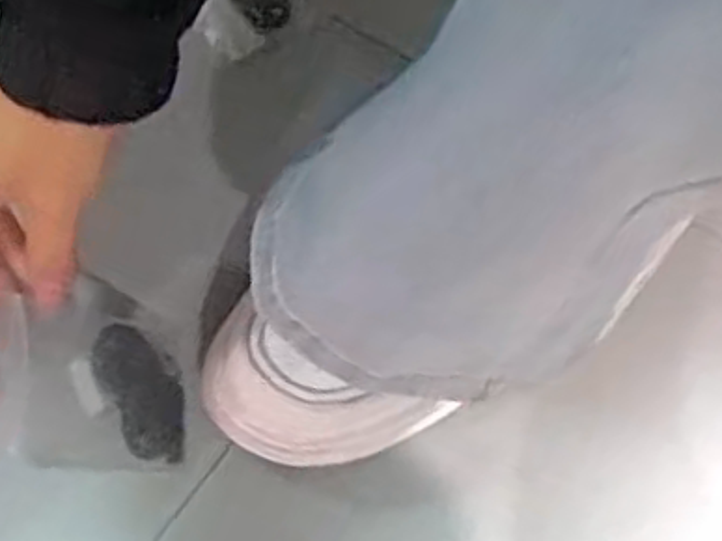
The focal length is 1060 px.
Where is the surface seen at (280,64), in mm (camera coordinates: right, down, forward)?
(-43, -105, 547)

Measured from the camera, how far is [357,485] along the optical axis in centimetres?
46.8

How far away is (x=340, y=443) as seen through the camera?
43.3cm

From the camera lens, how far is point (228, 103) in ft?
1.75

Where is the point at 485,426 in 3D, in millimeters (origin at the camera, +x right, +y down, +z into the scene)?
(50, 68, 487)

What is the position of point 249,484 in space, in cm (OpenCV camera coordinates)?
(-5.0, 9.2, 45.7)

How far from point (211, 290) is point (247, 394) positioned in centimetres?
8.4

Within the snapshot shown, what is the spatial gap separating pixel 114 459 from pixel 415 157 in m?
0.20

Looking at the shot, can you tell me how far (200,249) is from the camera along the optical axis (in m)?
0.50

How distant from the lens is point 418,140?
33.8 cm

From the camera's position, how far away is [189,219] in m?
0.50

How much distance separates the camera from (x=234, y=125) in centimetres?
53.2

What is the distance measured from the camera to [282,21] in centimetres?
55.2

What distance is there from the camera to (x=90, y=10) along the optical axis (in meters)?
0.33
